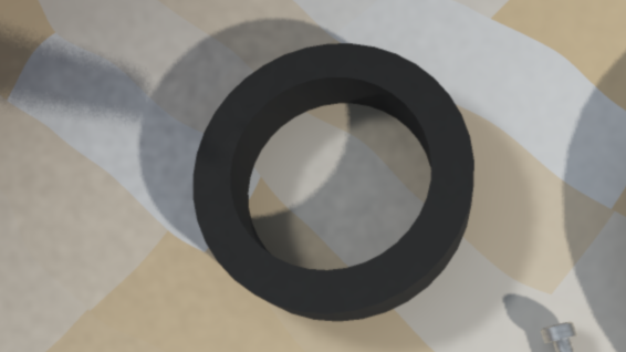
Prompt: distance from camera to point (351, 132)?
Options: 0.57 meters | 2.63 meters | 0.27 meters | 1.22 meters
Response: 0.27 meters

Prompt: distance from camera to point (306, 299)?
Options: 0.11 meters | 0.22 meters
Response: 0.22 meters

Prompt: distance from camera to point (128, 168)?
Options: 0.59 meters | 0.28 meters
Response: 0.28 meters

Prompt: distance from camera to point (538, 146)?
Options: 0.25 meters | 0.15 meters
Response: 0.25 meters

